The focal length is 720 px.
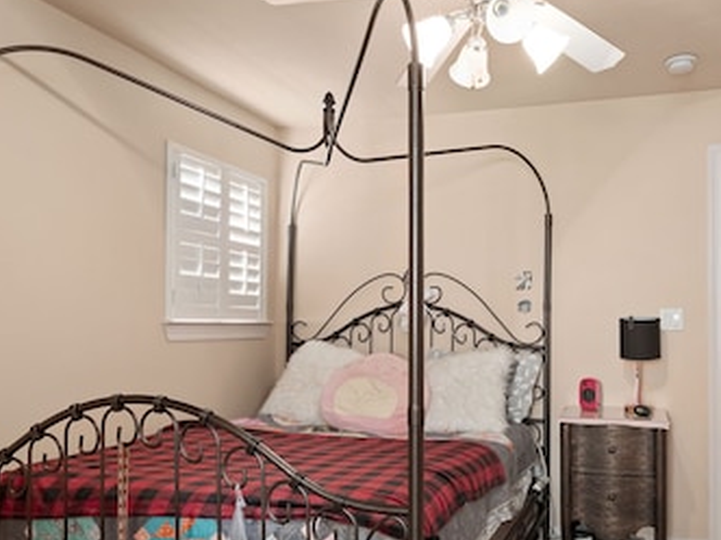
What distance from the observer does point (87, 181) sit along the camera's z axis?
302cm

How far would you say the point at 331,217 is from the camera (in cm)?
427

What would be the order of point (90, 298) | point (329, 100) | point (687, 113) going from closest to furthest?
point (329, 100) < point (90, 298) < point (687, 113)

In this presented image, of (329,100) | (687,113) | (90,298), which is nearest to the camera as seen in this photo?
(329,100)

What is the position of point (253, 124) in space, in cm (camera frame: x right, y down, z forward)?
(-59, -81, 426)

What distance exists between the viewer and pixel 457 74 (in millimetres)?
2329

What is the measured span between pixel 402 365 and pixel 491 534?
105 centimetres

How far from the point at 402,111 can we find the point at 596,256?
1.34 metres

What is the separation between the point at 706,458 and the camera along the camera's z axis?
3362 millimetres

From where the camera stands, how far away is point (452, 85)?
11.9 feet

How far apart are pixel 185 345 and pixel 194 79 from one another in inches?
50.7

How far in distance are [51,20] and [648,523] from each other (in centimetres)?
322

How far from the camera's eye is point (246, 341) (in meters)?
4.01

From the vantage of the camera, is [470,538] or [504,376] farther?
[504,376]

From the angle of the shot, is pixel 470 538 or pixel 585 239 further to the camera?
pixel 585 239

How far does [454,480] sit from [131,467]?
1.06 metres

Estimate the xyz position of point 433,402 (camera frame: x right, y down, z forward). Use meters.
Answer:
(0.34, 0.61, 3.25)

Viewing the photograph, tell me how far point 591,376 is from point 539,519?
79cm

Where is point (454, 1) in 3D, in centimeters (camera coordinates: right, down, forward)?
(35, -97, 267)

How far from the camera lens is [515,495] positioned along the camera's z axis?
9.59 feet

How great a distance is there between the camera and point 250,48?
323cm

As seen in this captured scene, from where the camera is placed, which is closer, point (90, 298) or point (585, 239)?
point (90, 298)

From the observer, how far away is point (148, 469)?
92.6 inches
